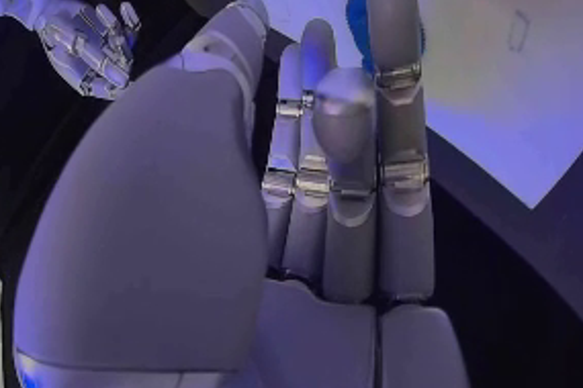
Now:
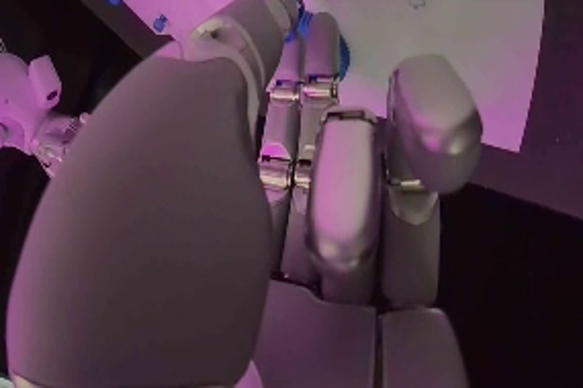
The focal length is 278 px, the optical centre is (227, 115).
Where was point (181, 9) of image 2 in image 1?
out of view
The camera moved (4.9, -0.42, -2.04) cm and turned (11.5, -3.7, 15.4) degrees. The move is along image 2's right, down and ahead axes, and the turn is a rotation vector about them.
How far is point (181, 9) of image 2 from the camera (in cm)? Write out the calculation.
In image 1: out of view, so can't triangulate
Depth ≈ 26.1 cm
